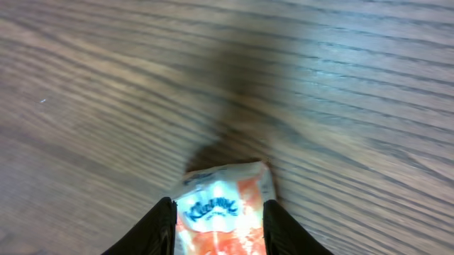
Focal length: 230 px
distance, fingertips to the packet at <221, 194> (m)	0.016
